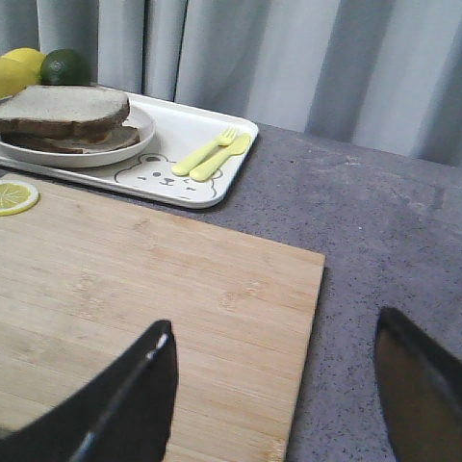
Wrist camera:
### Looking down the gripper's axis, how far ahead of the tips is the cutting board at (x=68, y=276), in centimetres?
22.7 centimetres

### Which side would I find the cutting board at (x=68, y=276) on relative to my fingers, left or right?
left

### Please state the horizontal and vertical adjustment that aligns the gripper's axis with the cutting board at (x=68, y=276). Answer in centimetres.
15.9 centimetres to the left, 9.8 centimetres down

